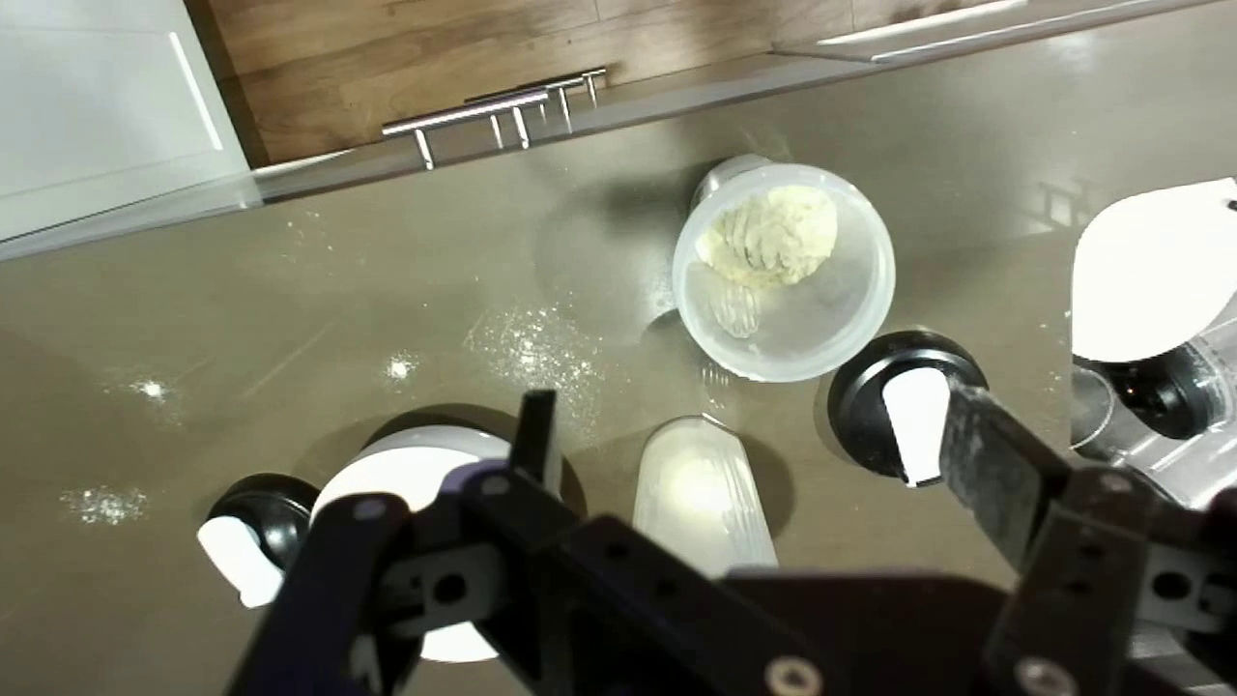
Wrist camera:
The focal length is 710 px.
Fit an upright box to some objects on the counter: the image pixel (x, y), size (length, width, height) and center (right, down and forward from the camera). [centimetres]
- clear plastic container: [805, 330]; [9.8, 9.0, 13.0]; [7.4, -5.1, 35.8] cm

